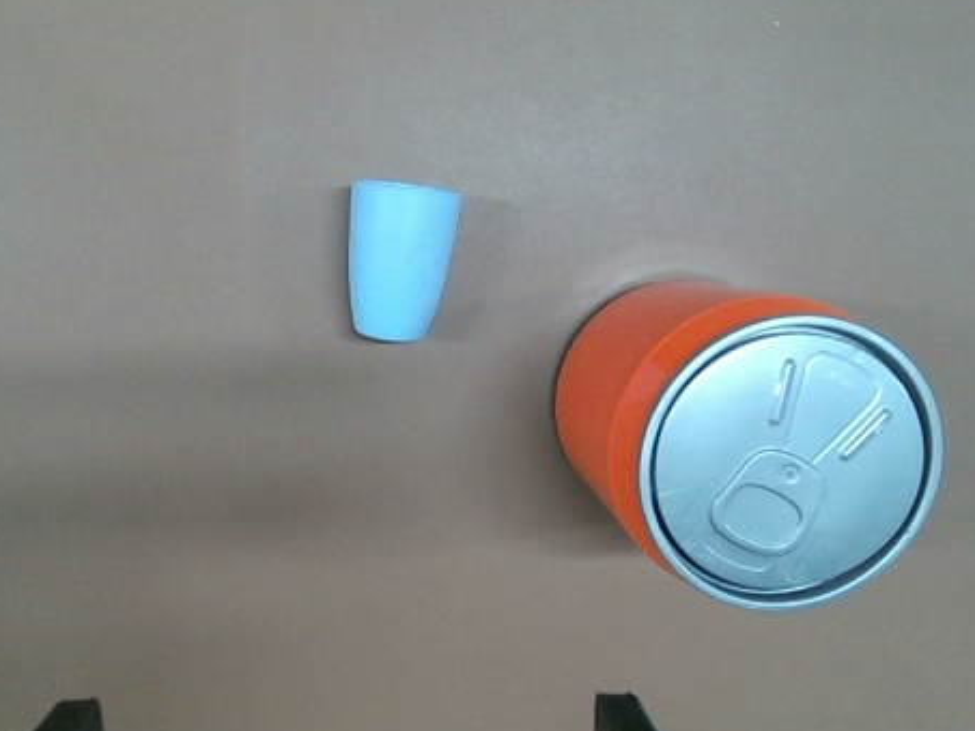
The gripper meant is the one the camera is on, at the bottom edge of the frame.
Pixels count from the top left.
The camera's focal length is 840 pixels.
How close are the fingertips to the can at [745, 446], distance-wise?
[1] 50 cm [2] 35 cm
2
